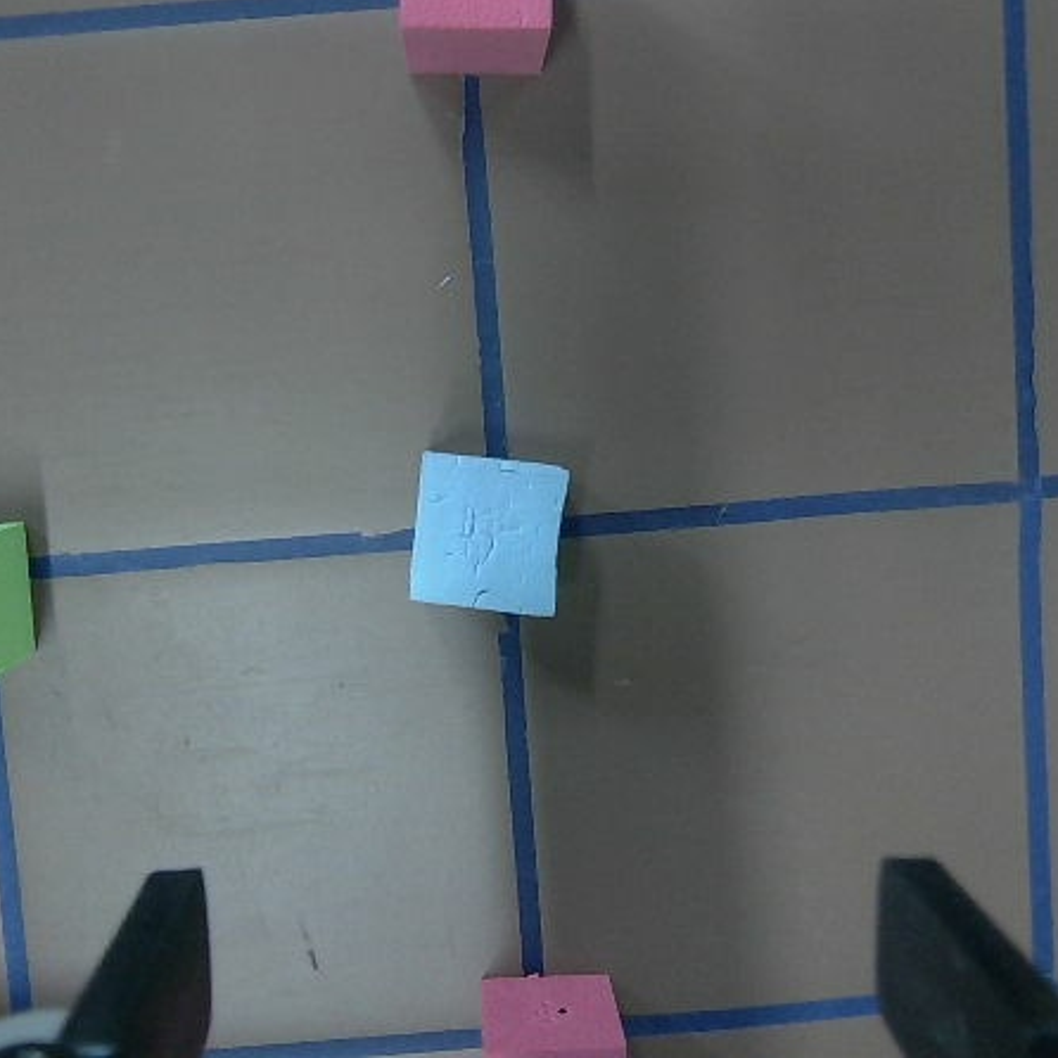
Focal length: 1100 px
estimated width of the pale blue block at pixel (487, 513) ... 59mm.
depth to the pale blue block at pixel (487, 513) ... 455mm.
